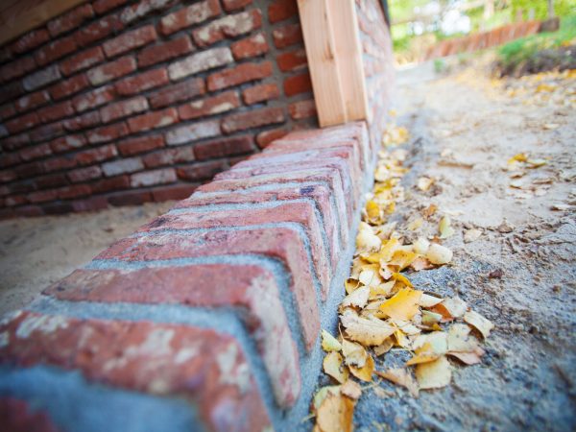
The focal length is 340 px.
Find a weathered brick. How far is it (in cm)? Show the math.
Position in the image: (228, 27)
Endpoints: (193, 38), (261, 15)
Size in pixels = sqrt((261 - 193)**2 + (38 - 15)**2) = 72 px
Real size ~ 18.0 cm
Depth = focal length * real size / size in pixels = 340 * 18.0 / 72 = 85.0 cm
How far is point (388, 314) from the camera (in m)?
0.510
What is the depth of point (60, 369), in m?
0.308
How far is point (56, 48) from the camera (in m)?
1.033
